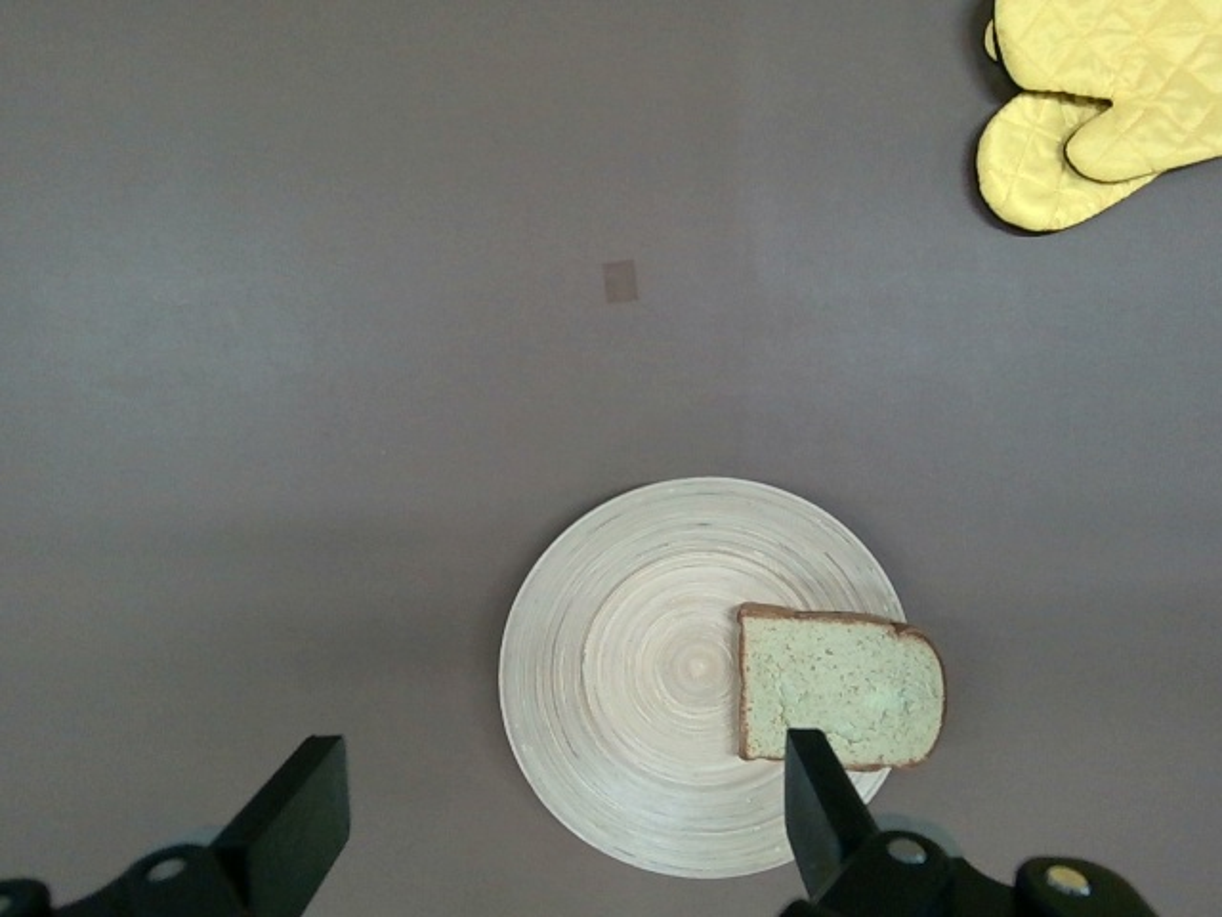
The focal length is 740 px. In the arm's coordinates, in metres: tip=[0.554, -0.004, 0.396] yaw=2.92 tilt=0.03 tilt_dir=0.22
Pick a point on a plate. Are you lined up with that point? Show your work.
Plate: at (611, 667)
Spot straight below the gripper: (618, 500)
Offset right in the image ~ -0.008 m
Offset up in the image ~ -0.132 m
Image right, in the arm's axes = (cos(yaw), sin(yaw)) = (cos(2.92), sin(2.92)) = (-0.976, 0.220)
Image up, in the arm's axes = (-sin(yaw), cos(yaw)) = (-0.220, -0.976)
Move = offset right * image right + offset up * image up = -0.008 * (-0.976, 0.220) + (-0.132) * (-0.220, -0.976) = (0.037, 0.127) m
Goal = tip + move = (0.554, -0.004) + (0.037, 0.127) = (0.591, 0.123) m
Distance to move = sqrt(0.037**2 + 0.127**2) = 0.132 m
Lined up (within 0.02 m)? 0.132 >= 0.02, so no
